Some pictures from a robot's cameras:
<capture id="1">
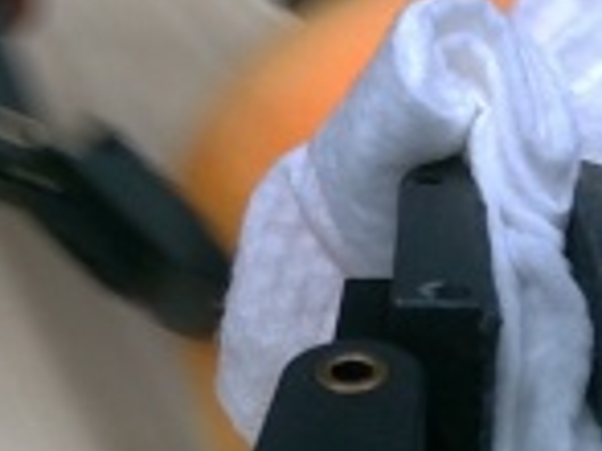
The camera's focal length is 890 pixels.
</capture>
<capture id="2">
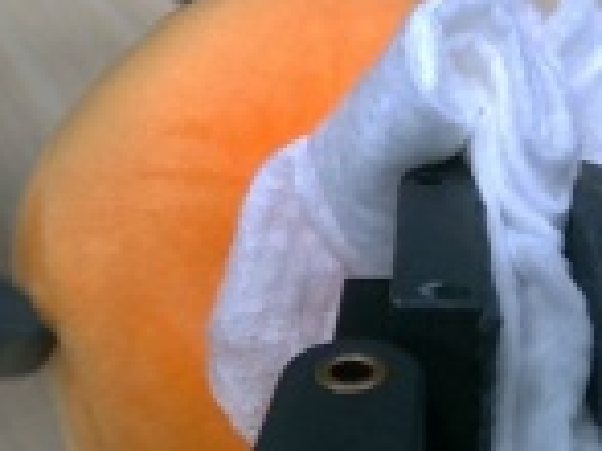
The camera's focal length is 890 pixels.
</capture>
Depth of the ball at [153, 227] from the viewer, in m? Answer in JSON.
{"answer_m": 0.116}
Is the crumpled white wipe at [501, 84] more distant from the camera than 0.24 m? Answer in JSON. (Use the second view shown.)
{"answer": false}
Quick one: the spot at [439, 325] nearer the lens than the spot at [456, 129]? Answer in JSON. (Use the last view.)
{"answer": true}
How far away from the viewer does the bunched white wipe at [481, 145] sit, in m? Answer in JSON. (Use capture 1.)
{"answer_m": 0.095}
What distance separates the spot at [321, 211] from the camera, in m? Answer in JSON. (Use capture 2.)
{"answer_m": 0.105}
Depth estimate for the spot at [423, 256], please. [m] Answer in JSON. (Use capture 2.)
{"answer_m": 0.080}
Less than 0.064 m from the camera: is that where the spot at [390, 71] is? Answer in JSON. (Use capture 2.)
{"answer": false}
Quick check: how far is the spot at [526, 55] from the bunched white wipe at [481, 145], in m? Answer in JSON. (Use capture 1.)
{"answer_m": 0.016}
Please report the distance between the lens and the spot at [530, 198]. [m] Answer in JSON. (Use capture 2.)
{"answer_m": 0.093}
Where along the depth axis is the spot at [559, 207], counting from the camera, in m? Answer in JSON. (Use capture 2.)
{"answer_m": 0.092}
